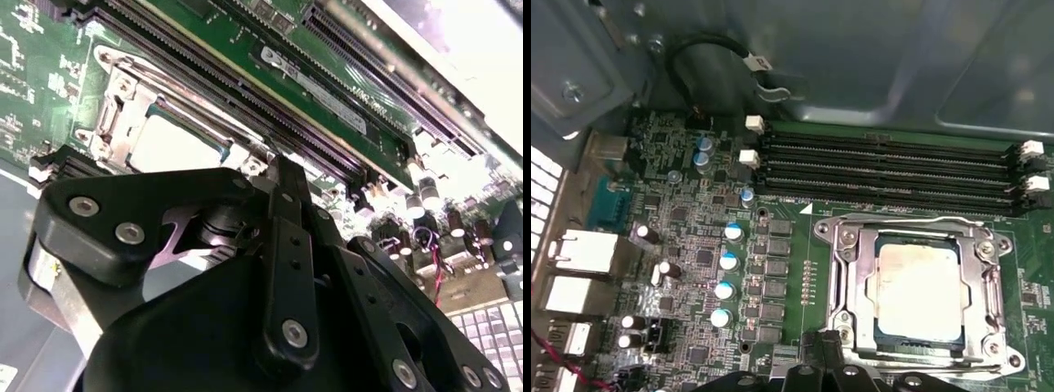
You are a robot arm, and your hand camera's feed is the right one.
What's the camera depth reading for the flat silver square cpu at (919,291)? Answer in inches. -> Approximately 6.7 inches
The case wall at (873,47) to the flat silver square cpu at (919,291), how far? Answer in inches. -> Approximately 4.5 inches
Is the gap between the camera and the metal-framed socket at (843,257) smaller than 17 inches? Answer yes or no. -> Yes
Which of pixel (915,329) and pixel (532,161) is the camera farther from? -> Pixel (915,329)
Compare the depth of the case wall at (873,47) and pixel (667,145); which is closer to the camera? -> The case wall at (873,47)
